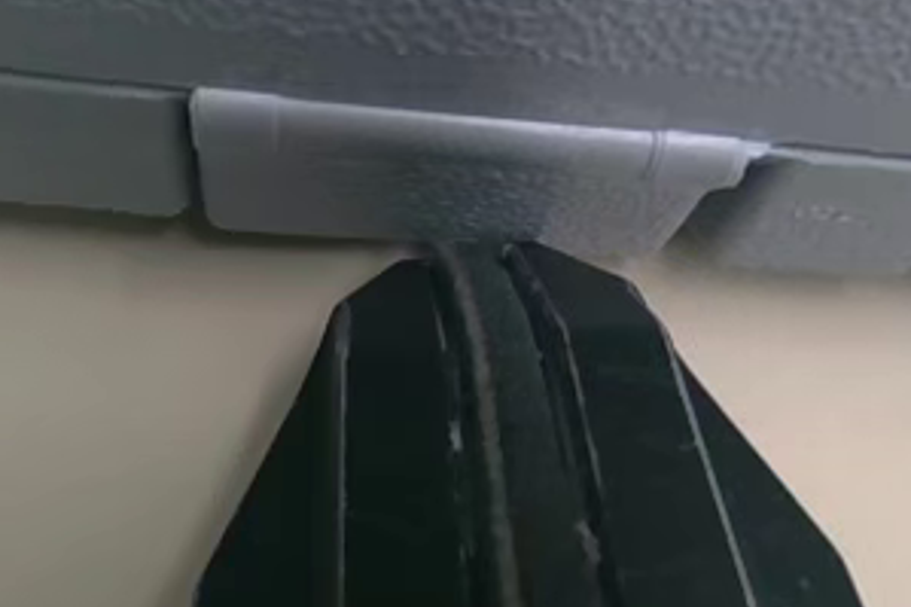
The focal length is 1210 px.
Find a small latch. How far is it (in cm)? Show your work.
Pixel: (467, 166)
Opposite edges: (197, 157), (700, 203)
Size in pixels = √((700 - 197)² + (203 - 157)²) = 505 px
True size ≈ 3.6 cm
Distance = focal length × true size / size in pixels = 1210 × 3.6 / 505 = 8.6 cm
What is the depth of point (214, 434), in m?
0.097
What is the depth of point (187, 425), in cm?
9.7
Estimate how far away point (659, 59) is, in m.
0.078
